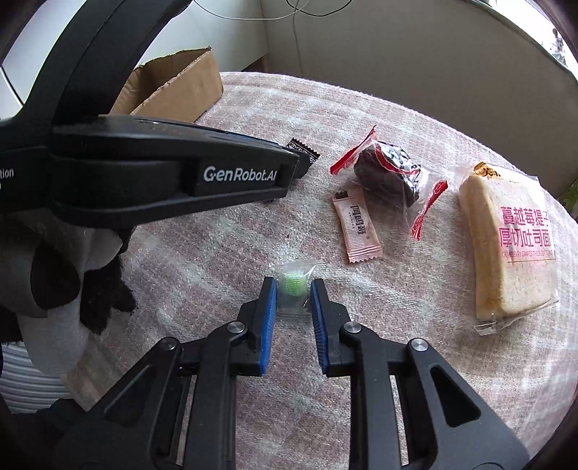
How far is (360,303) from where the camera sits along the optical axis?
0.119 m

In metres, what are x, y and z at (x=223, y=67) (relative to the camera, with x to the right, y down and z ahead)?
(-0.169, -0.408, 0.436)

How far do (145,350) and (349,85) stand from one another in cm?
69.0

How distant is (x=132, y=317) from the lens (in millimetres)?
121

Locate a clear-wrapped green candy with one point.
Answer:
(293, 284)

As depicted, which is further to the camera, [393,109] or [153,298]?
[393,109]

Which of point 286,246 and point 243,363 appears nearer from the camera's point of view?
point 243,363

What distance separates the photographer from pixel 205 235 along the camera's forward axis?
0.146m

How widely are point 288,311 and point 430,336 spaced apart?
90 millimetres

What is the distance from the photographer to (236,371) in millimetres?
62

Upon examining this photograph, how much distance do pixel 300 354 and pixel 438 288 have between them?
0.312ft

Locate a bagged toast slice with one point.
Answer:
(509, 242)

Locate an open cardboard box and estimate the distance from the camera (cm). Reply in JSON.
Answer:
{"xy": [173, 90], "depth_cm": 15.2}

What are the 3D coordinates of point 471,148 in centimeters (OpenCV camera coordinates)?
(18.9, -8.4, 16.3)

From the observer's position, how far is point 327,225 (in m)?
0.142

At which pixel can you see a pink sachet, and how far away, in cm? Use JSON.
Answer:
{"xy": [358, 226], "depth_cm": 13.4}

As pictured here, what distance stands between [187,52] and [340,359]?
312 mm

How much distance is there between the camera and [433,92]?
40.8 centimetres

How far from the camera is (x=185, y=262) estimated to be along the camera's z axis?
0.454 ft

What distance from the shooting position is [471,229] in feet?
0.403

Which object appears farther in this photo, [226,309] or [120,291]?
[226,309]
